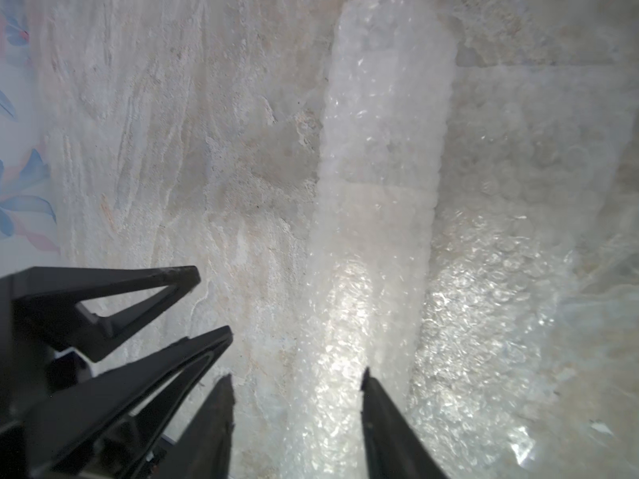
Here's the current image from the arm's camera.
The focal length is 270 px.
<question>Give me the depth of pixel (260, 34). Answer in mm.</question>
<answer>239 millimetres</answer>
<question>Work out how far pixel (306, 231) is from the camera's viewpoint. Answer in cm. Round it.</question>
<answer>24 centimetres</answer>
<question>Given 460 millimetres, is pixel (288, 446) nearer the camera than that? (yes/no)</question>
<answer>yes</answer>
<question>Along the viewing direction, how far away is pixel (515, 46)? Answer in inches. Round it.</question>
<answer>6 inches</answer>
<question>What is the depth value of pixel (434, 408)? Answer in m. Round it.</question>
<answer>0.20 metres</answer>
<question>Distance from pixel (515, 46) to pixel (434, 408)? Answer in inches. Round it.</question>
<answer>9 inches</answer>
